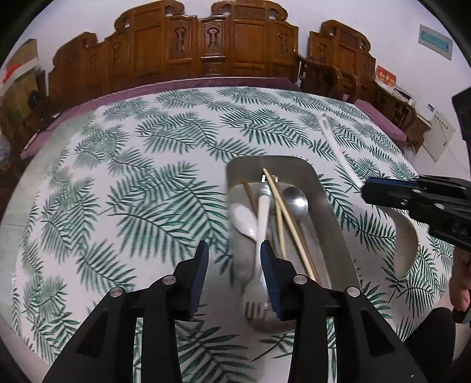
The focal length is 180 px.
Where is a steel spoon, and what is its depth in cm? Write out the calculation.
Pixel: (295, 200)
Edge pixels: (289, 186), (305, 216)
Span in pixels = √((305 − 289)² + (216 − 186)²) = 34 px
Actual span ≈ 4.8 cm
Depth = focal length × actual span ÷ span in pixels = 180 × 4.8 ÷ 34 = 25.4 cm
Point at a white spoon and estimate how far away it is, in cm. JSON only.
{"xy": [243, 219], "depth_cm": 22.3}
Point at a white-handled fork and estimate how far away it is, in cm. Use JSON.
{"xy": [262, 221], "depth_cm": 21.7}
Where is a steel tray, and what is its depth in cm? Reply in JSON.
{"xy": [329, 206], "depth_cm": 19.8}
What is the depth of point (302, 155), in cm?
33.7
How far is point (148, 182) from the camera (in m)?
0.275
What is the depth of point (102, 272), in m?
0.180
